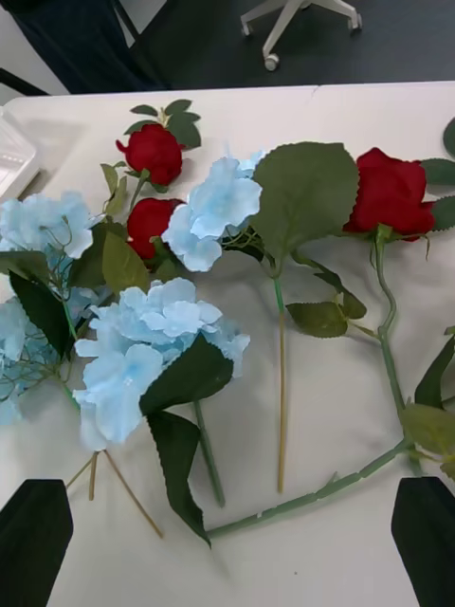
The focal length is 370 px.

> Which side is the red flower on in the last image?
left
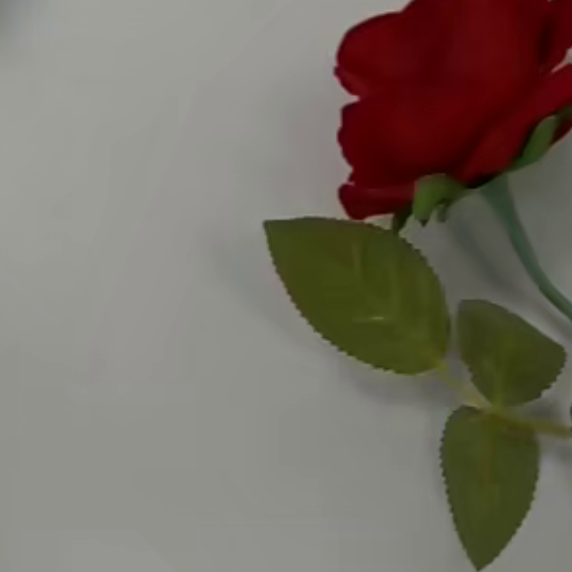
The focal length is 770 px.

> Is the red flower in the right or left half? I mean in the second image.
right
